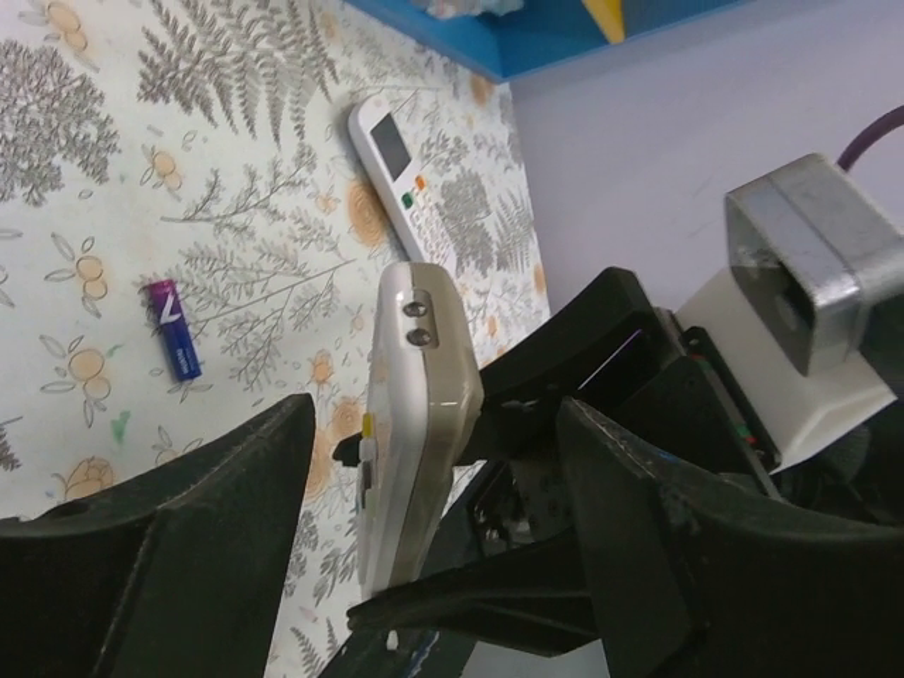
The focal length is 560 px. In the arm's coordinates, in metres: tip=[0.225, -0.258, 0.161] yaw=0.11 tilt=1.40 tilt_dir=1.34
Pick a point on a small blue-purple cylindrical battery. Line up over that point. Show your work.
Small blue-purple cylindrical battery: at (164, 297)
Where the gripper would land: (111, 441)
Offset right in the image ≈ 0.004 m
Offset up in the image ≈ 0.059 m
Image right, in the arm's axes = (cos(yaw), sin(yaw)) = (cos(0.11), sin(0.11)) = (0.994, 0.110)
Image up, in the arm's axes = (-sin(yaw), cos(yaw)) = (-0.110, 0.994)
Move = offset right * image right + offset up * image up = 0.004 * (0.994, 0.110) + 0.059 * (-0.110, 0.994) = (-0.003, 0.059) m
New position = tip + move = (0.225, -0.258) + (-0.003, 0.059) = (0.222, -0.199) m
Distance to move = sqrt((-0.003)^2 + 0.059^2) = 0.059 m
Lined up before the move (within 0.02 m)? 0.059 >= 0.02, so no
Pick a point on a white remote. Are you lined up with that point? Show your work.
White remote: at (406, 197)
Where the gripper would land: (111, 441)
Offset right in the image ≈ 0.153 m
Offset up in the image ≈ 0.184 m
Image right, in the arm's axes = (cos(yaw), sin(yaw)) = (cos(0.11), sin(0.11)) = (0.994, 0.110)
Image up, in the arm's axes = (-sin(yaw), cos(yaw)) = (-0.110, 0.994)
Move = offset right * image right + offset up * image up = 0.153 * (0.994, 0.110) + 0.184 * (-0.110, 0.994) = (0.132, 0.200) m
New position = tip + move = (0.225, -0.258) + (0.132, 0.200) = (0.357, -0.058) m
Distance to move = sqrt(0.132^2 + 0.200^2) = 0.240 m
Lined up (within 0.02 m)? 0.240 >= 0.02, so no
